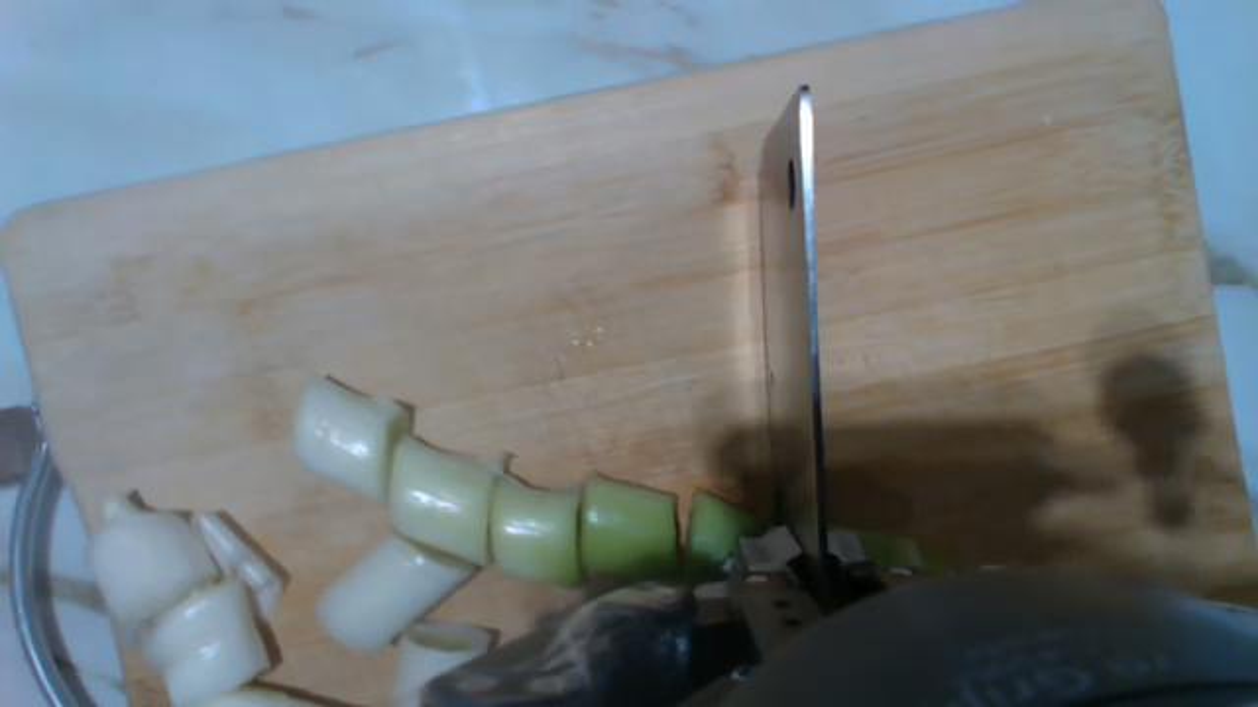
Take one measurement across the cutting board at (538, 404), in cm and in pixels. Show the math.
Actual size ≈ 33.0 cm
Edges: (70, 484), (1209, 290)
Size in the image = √((1209 − 70)² + (484 − 290)²) = 1155 px
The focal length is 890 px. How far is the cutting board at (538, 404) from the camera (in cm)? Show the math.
Distance from the camera = focal length × actual size / size in the image = 890 × 33.0 / 1155 = 25.4 cm
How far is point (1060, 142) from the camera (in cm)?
25.4
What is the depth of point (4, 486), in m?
0.27
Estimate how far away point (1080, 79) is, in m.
0.25
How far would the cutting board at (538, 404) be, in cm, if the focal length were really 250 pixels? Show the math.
Distance from the camera = focal length × actual size / size in the image = 250 × 33.0 / 1155 = 7.1 cm
